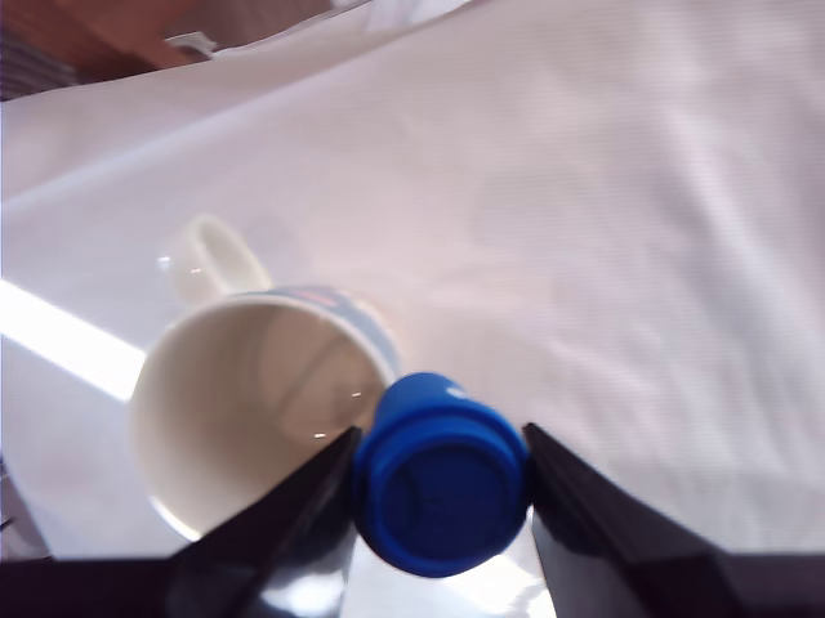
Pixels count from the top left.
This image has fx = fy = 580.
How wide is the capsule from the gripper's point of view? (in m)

0.033 metres

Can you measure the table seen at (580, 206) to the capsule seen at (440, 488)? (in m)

0.167 metres

